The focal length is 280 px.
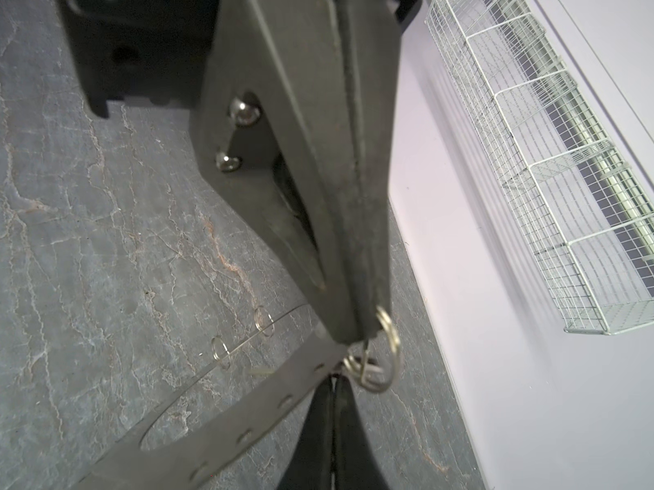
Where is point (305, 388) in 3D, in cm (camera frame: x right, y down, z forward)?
(-0.7, 4.1, 8.6)

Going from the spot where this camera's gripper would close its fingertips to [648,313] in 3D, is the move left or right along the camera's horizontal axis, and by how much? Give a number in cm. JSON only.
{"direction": "right", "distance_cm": 46.2}

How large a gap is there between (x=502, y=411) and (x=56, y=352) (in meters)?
0.704

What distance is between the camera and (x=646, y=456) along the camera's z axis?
1.371ft

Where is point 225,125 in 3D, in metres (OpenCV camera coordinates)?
(-0.028, -0.031, 0.076)

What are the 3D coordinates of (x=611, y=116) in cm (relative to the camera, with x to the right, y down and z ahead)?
(43.8, -18.5, 41.0)

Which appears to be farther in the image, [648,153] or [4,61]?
[648,153]

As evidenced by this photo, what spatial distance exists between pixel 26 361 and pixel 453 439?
63.4 cm

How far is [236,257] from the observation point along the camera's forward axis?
0.392 metres

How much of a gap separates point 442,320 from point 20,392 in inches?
25.98

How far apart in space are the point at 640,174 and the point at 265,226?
1.863ft

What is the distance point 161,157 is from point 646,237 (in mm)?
690

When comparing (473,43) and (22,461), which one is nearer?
(22,461)

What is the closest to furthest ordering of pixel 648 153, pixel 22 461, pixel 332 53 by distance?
pixel 332 53 → pixel 22 461 → pixel 648 153

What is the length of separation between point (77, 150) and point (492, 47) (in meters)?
0.709

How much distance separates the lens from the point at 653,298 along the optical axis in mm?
383

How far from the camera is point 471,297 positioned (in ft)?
1.955

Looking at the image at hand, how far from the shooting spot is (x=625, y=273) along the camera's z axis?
0.414 meters

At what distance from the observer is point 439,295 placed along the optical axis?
2.117ft

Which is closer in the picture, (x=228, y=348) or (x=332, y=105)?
(x=332, y=105)

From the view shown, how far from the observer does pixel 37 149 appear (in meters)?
0.295

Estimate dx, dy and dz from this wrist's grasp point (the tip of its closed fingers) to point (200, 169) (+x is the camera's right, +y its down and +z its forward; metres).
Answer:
(-0.046, -0.073, 0.003)

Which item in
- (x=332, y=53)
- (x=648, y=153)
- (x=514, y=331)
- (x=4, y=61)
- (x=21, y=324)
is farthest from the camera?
(x=514, y=331)

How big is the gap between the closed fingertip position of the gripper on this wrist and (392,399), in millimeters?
447

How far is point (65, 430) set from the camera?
24.2 centimetres

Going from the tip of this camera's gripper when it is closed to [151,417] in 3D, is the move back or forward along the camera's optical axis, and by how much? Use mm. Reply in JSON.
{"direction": "forward", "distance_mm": 178}

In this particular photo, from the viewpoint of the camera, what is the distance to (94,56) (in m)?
0.064
